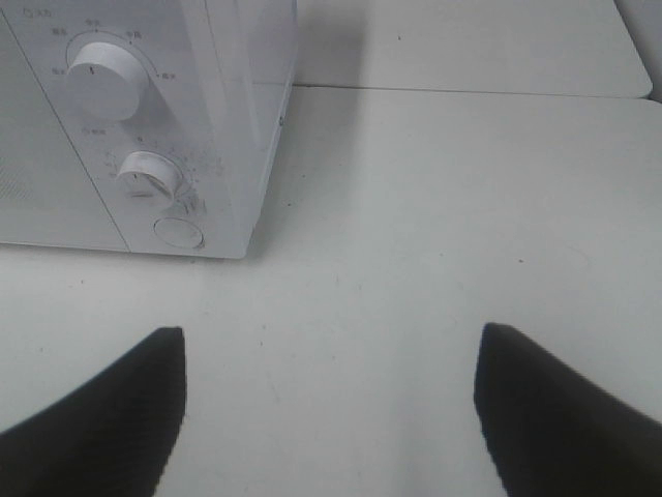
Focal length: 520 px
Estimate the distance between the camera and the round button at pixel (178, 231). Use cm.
38.4 cm.
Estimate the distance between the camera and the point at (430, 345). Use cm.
37.5 cm.
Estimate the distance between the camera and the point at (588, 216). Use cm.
45.2 cm.
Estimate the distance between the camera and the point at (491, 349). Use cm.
11.1 cm.
